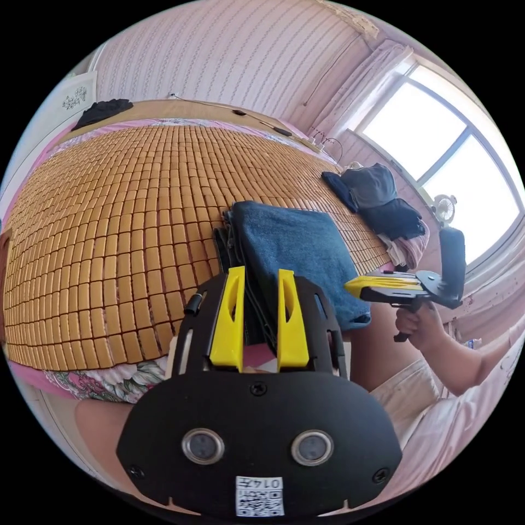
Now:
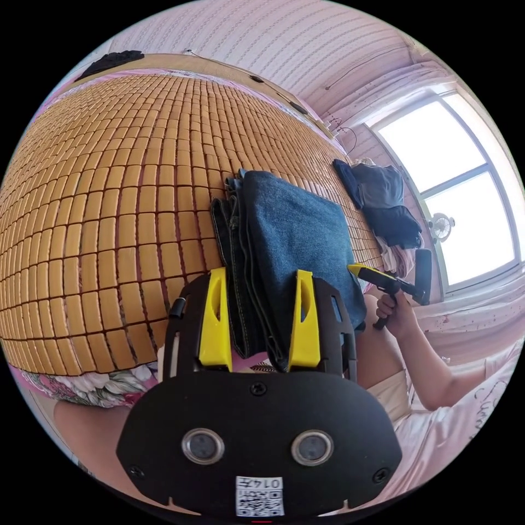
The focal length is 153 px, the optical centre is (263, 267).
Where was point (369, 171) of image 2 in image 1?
[357, 174]
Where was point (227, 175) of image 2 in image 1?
[223, 209]
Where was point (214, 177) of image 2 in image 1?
[213, 212]
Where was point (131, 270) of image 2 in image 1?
[158, 285]
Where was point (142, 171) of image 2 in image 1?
[158, 215]
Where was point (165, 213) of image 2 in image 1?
[179, 244]
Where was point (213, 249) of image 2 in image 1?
[217, 265]
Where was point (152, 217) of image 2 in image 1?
[171, 248]
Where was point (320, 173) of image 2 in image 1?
[309, 189]
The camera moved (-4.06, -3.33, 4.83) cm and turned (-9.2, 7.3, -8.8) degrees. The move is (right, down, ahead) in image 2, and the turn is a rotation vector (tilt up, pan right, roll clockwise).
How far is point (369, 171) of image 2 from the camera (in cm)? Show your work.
Match in image 1: (357, 174)
Lens distortion: too large to triangulate
Depth by eye ~ 57.9 cm
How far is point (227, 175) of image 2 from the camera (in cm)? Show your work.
Match in image 1: (223, 209)
Lens distortion: too large to triangulate
Depth by eye ~ 24.1 cm
